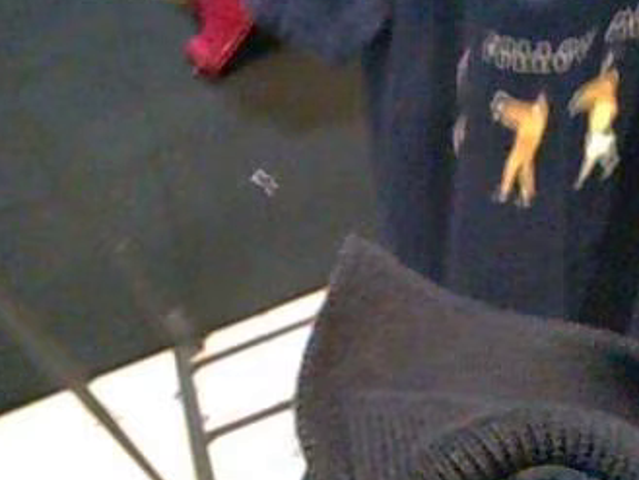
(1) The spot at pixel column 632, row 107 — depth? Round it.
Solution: 49 centimeters, roughly.
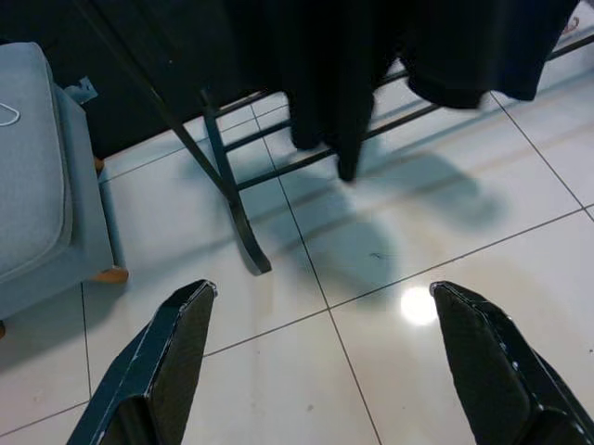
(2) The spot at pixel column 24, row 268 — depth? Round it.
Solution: 60 centimeters, roughly.
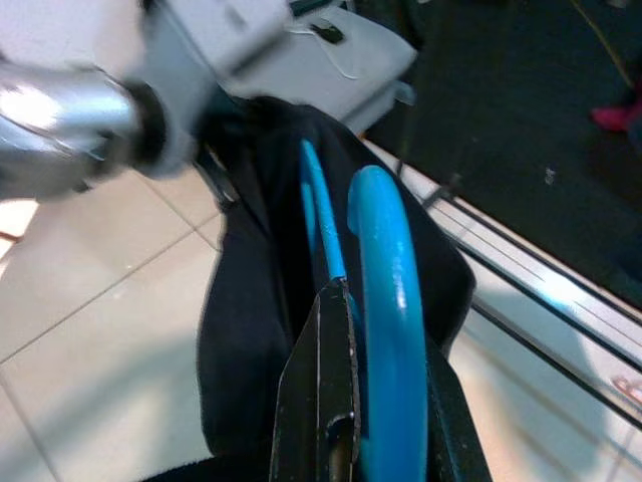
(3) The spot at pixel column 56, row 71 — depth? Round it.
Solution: 20 centimeters, roughly.
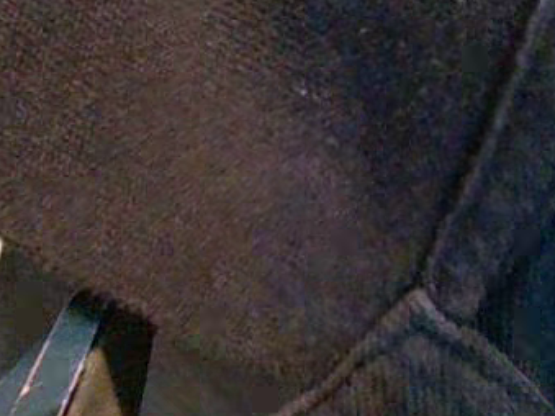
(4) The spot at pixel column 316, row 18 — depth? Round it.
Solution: 7 centimeters, roughly.
